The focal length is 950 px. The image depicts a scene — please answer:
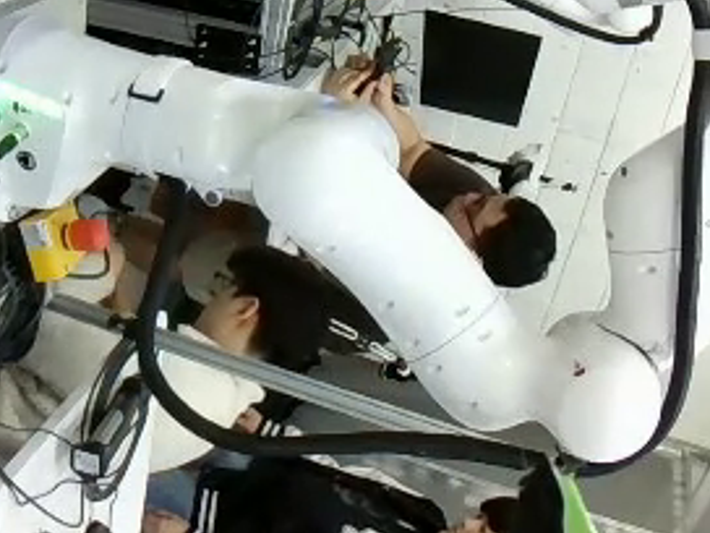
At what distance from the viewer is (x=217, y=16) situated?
2081mm

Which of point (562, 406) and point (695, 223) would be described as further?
point (562, 406)

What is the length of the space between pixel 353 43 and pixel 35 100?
1741mm

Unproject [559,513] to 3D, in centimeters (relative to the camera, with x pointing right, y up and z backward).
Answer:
(2.9, -3.3, -12.5)

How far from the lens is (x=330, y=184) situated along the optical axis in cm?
77.6

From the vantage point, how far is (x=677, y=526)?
4.156m

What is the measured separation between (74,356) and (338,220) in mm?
515

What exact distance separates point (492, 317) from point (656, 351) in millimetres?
153

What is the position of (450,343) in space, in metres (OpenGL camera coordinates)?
(0.086, -0.068, -0.842)

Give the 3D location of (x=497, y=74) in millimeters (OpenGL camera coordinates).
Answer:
(478, 624, -3058)

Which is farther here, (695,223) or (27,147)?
(27,147)

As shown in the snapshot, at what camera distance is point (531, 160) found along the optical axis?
12.260 ft

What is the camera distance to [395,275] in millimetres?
815

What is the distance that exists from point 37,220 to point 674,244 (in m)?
0.641

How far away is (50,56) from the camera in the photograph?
86.8cm

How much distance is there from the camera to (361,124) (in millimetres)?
809

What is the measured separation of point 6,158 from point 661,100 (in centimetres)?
308.7

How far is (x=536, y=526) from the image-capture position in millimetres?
132

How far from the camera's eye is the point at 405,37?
120.79 inches

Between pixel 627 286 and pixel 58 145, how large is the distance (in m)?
0.550
